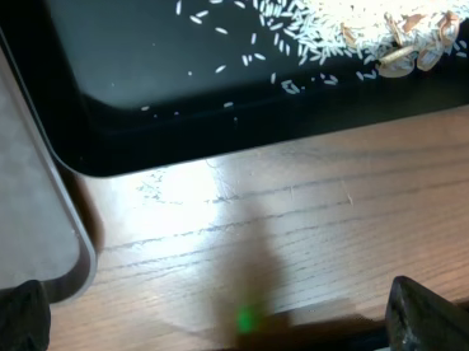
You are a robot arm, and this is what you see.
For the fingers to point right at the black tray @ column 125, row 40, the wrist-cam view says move up.
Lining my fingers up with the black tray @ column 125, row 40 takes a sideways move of 4.8 cm to the left.
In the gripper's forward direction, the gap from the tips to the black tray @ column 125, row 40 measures 16.4 cm.
